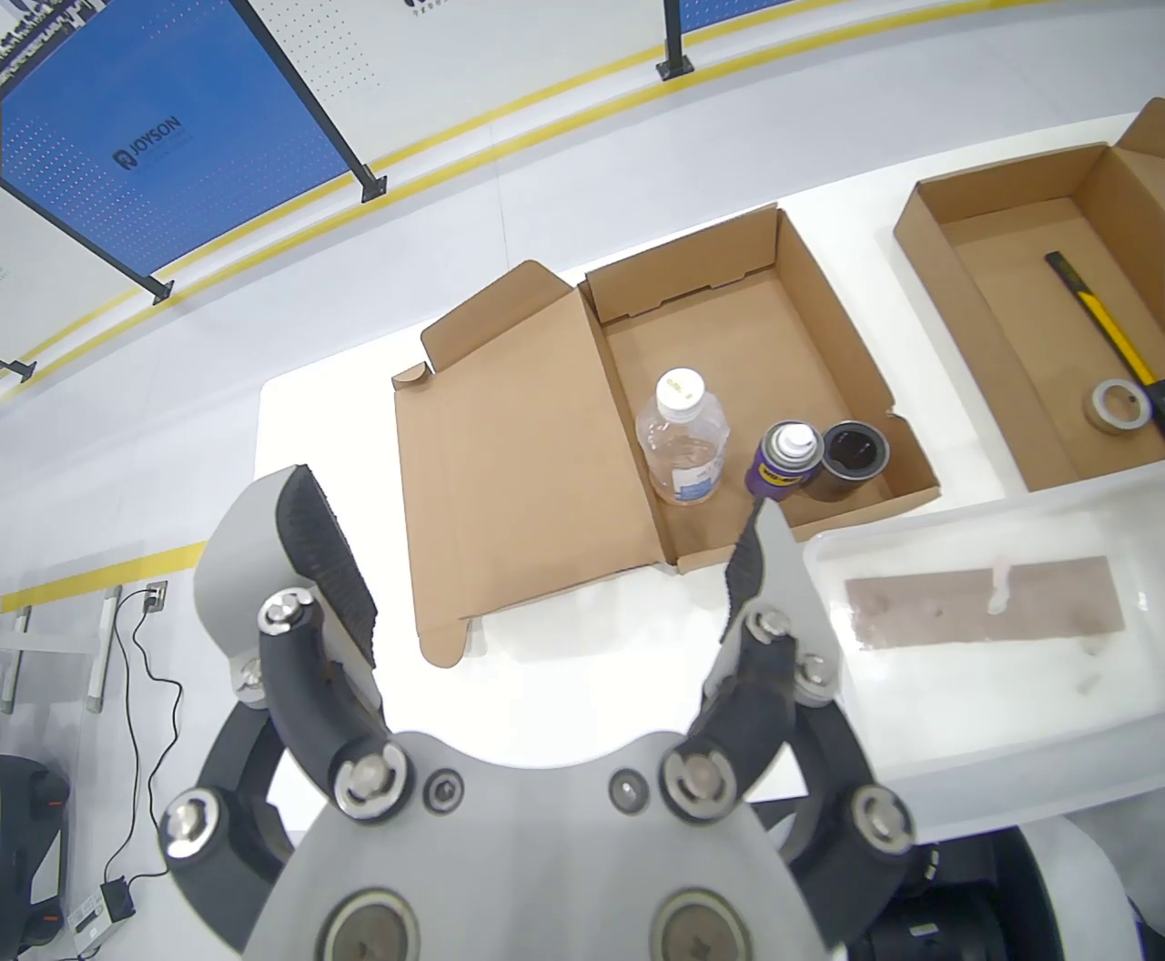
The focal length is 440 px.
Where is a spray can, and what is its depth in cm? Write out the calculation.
Position in the image: (790, 449)
Edge pixels: (758, 449), (812, 474)
Size in the image = sqrt((812 - 758)^2 + (474 - 449)^2) = 60 px
Actual size ≈ 4.4 cm
Distance from the camera = focal length * actual size / size in the image = 440 * 4.4 / 60 = 32.3 cm
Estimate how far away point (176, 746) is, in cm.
140.5
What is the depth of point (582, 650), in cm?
42.4
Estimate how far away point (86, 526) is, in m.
1.930
